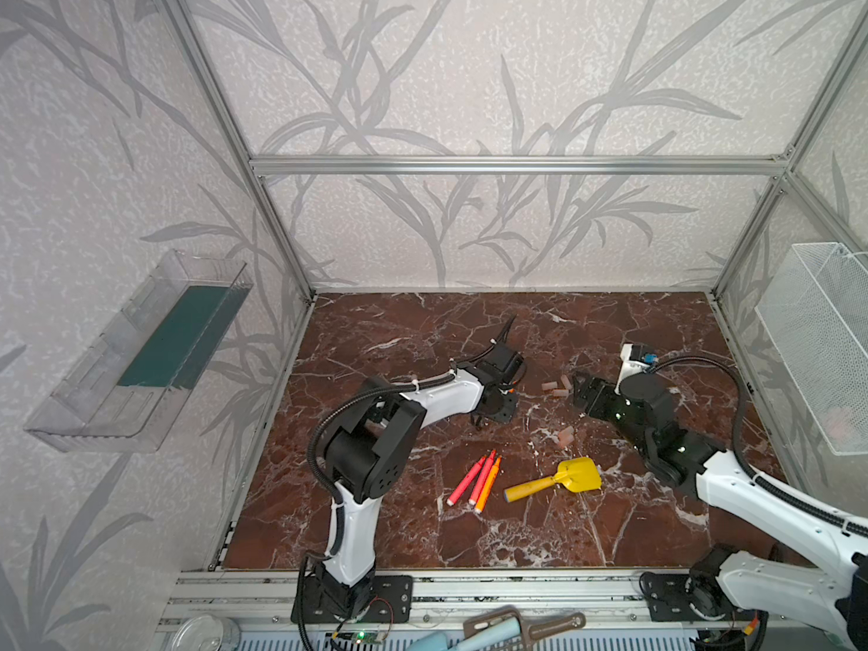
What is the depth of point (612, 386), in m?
0.73
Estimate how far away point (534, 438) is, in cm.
95.0
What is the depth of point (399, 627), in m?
0.73
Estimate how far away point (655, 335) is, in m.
1.15
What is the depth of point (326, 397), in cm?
102.4
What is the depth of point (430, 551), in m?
0.81
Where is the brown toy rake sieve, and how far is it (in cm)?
(478, 622), 72.9 cm
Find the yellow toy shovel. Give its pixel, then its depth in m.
(579, 474), 0.898 m
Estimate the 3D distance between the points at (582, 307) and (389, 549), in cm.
76.1
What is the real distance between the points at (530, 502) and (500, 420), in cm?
17.1
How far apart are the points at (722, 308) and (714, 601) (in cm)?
84.0
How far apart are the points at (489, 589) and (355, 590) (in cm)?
24.7
